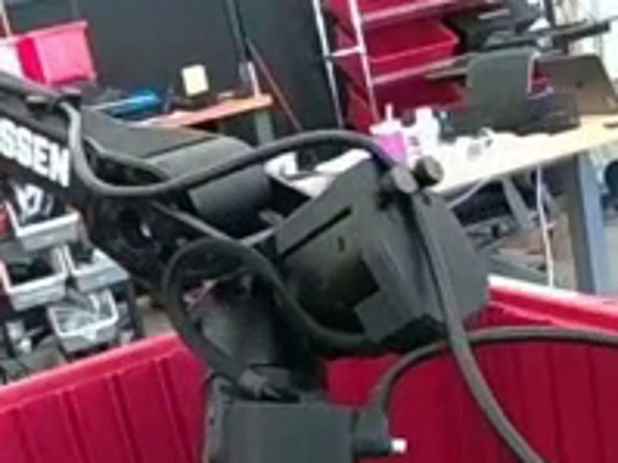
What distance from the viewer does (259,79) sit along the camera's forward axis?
4987 mm

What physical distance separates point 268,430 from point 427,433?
29.8 centimetres

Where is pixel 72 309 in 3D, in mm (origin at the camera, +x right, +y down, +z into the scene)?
(-571, 188, 2376)

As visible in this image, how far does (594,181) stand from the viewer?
10.768ft

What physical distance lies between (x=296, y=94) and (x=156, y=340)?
4550 millimetres

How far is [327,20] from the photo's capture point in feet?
16.890

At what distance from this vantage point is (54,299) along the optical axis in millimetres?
2343

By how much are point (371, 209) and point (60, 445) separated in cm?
28.5

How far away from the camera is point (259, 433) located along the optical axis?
0.382 meters

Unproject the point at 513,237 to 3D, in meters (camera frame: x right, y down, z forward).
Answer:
(0.732, 0.033, 3.719)

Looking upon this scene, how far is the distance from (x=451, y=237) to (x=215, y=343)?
109 mm

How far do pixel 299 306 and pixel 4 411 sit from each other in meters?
0.241

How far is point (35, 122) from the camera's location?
1.621ft

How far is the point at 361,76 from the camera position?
200.19 inches

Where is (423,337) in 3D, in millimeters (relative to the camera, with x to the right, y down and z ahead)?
(45, 43, 400)

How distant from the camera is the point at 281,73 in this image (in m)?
5.075

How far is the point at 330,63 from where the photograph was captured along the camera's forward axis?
16.818 feet

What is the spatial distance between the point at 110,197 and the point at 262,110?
14.367ft
